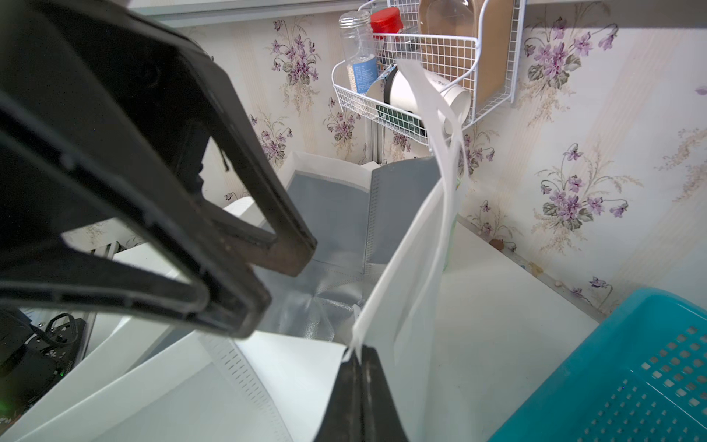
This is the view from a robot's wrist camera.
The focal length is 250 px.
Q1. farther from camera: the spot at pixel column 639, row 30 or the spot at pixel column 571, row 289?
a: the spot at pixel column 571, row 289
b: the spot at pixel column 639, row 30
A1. a

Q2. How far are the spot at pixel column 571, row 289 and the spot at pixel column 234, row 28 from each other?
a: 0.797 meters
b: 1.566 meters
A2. a

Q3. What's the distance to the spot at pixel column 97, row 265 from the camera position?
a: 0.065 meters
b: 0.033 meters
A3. a

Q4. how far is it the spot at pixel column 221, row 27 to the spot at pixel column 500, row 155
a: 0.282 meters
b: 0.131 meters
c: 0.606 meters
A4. c

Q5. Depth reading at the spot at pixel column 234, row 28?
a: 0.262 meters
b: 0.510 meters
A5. b

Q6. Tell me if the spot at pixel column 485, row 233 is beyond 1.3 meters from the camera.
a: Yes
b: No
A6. b

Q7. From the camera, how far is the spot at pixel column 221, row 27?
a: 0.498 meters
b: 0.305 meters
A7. a

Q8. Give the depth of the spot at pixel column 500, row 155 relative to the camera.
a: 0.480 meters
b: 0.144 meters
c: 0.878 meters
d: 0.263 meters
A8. a

